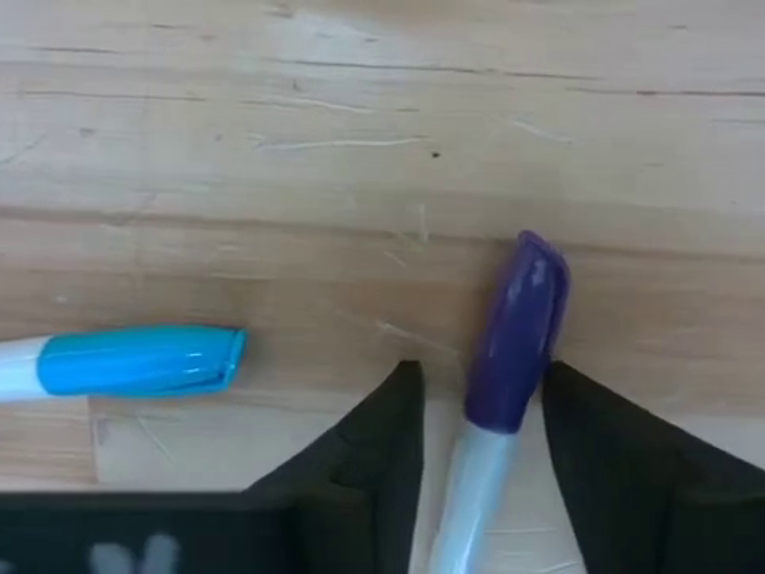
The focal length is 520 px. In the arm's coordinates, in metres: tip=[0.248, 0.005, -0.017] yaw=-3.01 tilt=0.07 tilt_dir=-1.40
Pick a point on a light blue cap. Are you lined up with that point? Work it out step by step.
Light blue cap: at (137, 361)
Where the gripper would land: (483, 378)
Offset right in the image: about -0.068 m
Offset up in the image: about 0.008 m
Image right, in the arm's axes = (cos(yaw), sin(yaw)) = (cos(-3.01), sin(-3.01)) = (-0.991, -0.131)
Image up, in the arm's axes = (-sin(yaw), cos(yaw)) = (0.131, -0.991)
Move = offset right * image right + offset up * image up = -0.068 * (-0.991, -0.131) + 0.008 * (0.131, -0.991) = (0.068, 0.001) m
Goal = tip + move = (0.248, 0.005) + (0.068, 0.001) = (0.316, 0.006) m
Length of the move = sqrt(0.068^2 + 0.001^2) = 0.068 m
Lined up (within 0.02 m)? 0.068 >= 0.02, so no
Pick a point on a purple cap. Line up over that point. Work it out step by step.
Purple cap: at (520, 327)
Where the gripper would land: (483, 378)
Offset right in the image: about 0.006 m
Offset up in the image: about 0.013 m
Image right, in the arm's axes = (cos(yaw), sin(yaw)) = (cos(-3.01), sin(-3.01)) = (-0.991, -0.131)
Image up, in the arm's axes = (-sin(yaw), cos(yaw)) = (0.131, -0.991)
Move = offset right * image right + offset up * image up = 0.006 * (-0.991, -0.131) + 0.013 * (0.131, -0.991) = (-0.004, -0.014) m
Goal = tip + move = (0.248, 0.005) + (-0.004, -0.014) = (0.244, -0.009) m
Length of the move = sqrt((-0.004)^2 + (-0.014)^2) = 0.015 m
Lined up to begin with (within 0.02 m)? 0.015 < 0.02, so yes
